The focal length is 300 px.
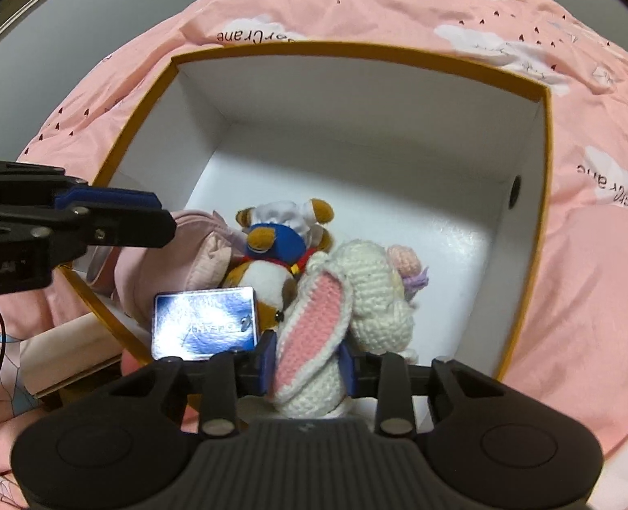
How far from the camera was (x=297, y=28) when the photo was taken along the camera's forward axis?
356 millimetres

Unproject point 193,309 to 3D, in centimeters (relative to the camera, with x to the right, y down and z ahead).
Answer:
(-6.7, 3.0, 16.1)

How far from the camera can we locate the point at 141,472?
0.126ft

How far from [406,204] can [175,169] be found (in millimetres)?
217

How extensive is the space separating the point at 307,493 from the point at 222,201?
27.3 centimetres

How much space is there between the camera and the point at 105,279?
0.18m

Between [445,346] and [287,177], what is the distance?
19.2cm

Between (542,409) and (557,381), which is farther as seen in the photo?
(557,381)

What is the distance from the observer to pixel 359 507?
0.04 m

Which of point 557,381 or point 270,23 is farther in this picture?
point 270,23

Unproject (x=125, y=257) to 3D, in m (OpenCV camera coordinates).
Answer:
(-0.106, 0.000, 0.150)

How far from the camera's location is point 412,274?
0.17m

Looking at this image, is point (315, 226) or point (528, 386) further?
point (315, 226)

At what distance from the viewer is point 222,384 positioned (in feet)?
0.24

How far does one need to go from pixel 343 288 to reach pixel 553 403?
0.14 metres

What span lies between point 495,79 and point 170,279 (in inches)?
8.78

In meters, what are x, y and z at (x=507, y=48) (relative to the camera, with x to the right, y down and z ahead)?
(0.291, -0.317, 0.313)

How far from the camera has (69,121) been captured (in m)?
0.40

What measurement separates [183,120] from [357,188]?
18.0 centimetres

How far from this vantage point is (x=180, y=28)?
0.39m

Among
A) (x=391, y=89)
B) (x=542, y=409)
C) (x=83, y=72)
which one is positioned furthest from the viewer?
(x=83, y=72)

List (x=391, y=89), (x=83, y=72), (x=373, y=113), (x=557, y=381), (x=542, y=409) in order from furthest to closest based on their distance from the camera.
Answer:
(x=83, y=72) > (x=373, y=113) > (x=391, y=89) > (x=557, y=381) > (x=542, y=409)

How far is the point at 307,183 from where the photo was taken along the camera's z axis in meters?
0.26
